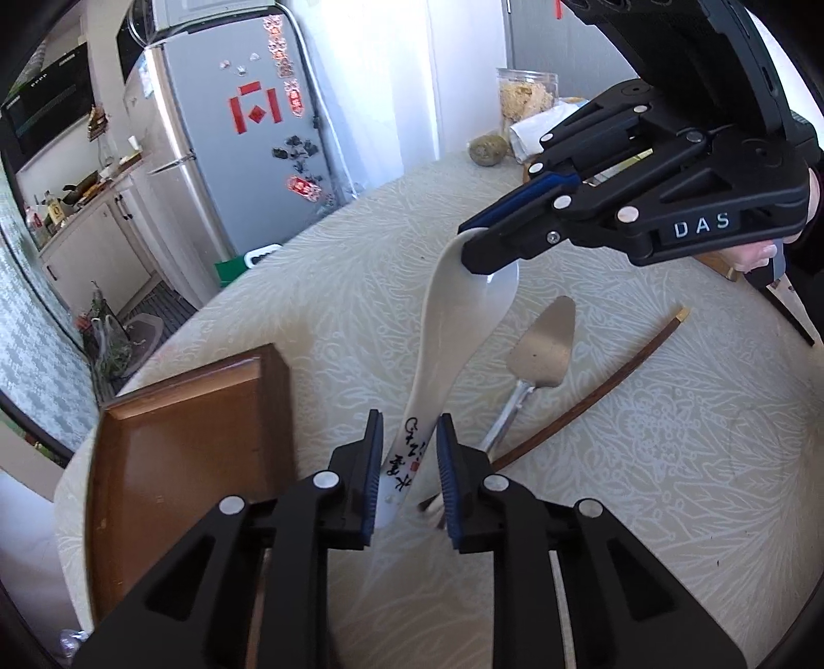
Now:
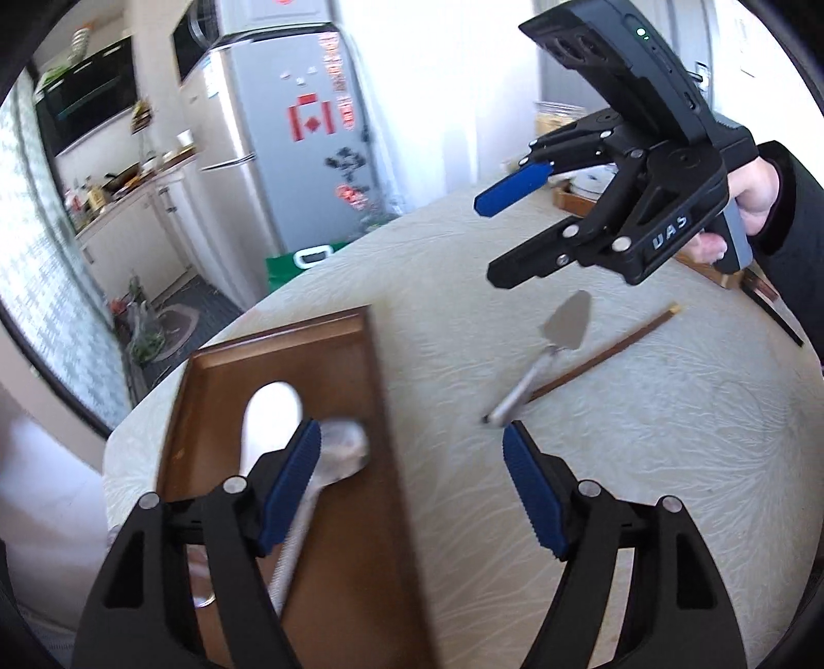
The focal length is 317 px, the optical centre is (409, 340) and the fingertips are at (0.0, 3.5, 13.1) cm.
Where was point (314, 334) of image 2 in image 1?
[216, 382]
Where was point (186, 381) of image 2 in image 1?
[99, 440]
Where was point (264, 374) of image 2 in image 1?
[172, 431]
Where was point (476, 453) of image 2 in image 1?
[410, 552]
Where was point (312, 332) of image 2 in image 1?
[212, 379]
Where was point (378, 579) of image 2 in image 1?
out of view
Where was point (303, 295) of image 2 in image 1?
[217, 322]
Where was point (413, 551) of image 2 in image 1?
[336, 661]
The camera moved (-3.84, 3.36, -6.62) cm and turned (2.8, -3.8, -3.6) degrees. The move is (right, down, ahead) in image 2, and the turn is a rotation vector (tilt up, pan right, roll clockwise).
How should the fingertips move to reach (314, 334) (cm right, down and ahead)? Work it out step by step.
Same point in image 1: (216, 382)
Lens distortion: too large to triangulate
Depth by eye ≈ 25.0 cm
Right of the camera ≈ -7.7 cm
Down from the camera ≈ -0.5 cm
Offset = (right, down, depth) - fingertips = (-7.7, -0.5, 25.0) - (0.0, 3.5, 13.1) = (-7.7, -4.0, 11.9) cm
Between the fingers? no
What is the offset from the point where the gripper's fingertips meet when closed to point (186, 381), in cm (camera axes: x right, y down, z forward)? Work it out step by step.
Same point in image 1: (99, 440)
Lens distortion: too large to triangulate
Depth by eye ≈ 22.1 cm
Right of the camera ≈ -19.1 cm
Down from the camera ≈ 3.5 cm
Offset = (right, down, depth) - fingertips = (-19.1, 3.5, 22.1) - (0.0, 3.5, 13.1) = (-19.1, 0.0, 9.0) cm
Between the fingers? no
